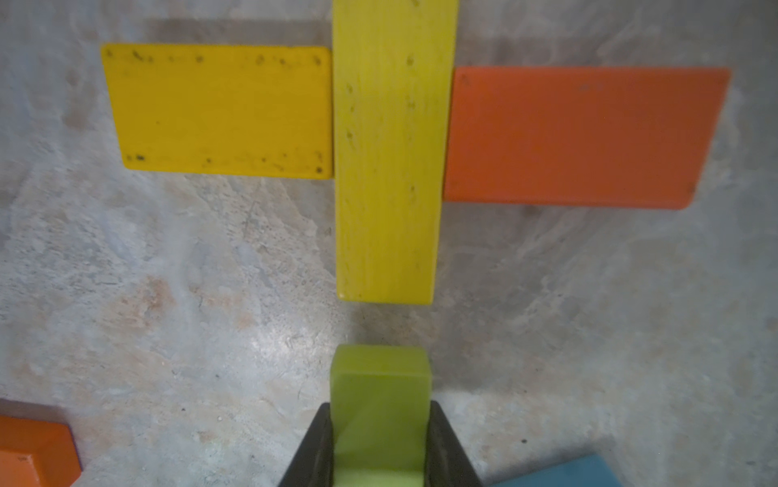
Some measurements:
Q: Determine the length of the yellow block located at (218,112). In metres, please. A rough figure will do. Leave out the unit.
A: 0.06
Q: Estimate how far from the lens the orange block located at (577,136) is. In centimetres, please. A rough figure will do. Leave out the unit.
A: 7
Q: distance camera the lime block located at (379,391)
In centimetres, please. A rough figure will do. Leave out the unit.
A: 8
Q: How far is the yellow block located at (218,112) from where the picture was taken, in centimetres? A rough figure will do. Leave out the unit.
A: 7
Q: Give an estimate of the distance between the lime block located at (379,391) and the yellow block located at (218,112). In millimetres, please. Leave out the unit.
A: 83
